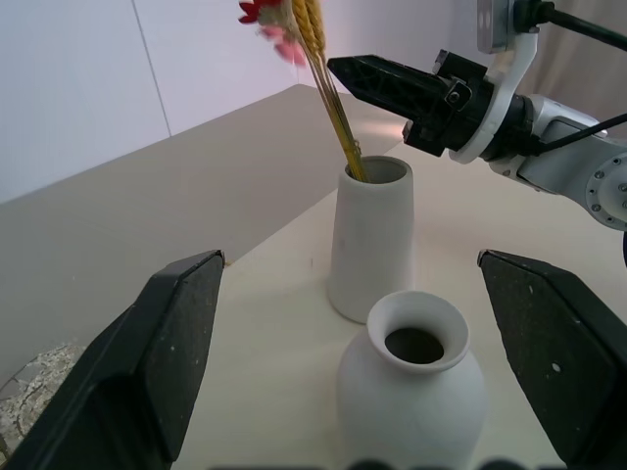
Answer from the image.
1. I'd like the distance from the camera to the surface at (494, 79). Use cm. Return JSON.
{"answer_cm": 24.4}
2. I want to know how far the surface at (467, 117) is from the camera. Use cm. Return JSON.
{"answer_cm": 24.4}
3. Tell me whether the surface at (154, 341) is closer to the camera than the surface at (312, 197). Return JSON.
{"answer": true}
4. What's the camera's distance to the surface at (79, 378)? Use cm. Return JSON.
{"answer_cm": 5.7}
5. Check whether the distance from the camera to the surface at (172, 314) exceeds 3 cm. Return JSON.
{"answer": true}
